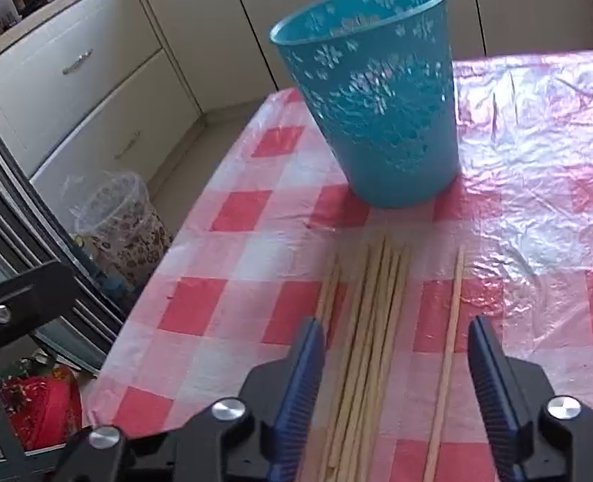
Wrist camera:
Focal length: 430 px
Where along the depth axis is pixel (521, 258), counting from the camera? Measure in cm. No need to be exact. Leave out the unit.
24
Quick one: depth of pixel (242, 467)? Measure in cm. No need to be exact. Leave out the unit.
7
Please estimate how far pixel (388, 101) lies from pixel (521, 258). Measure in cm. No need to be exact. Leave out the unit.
13
